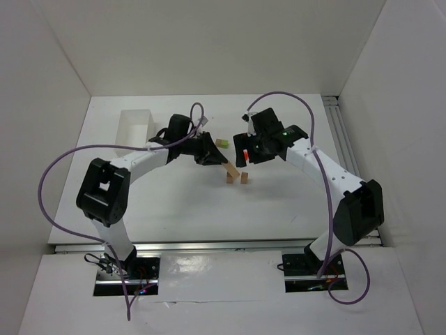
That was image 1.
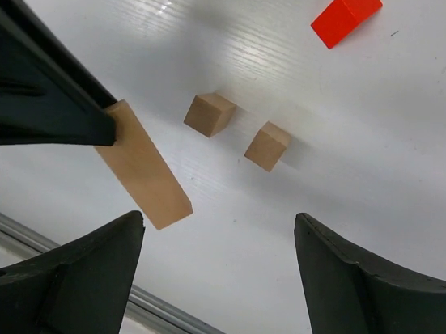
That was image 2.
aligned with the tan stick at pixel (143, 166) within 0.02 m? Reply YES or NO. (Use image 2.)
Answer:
NO.
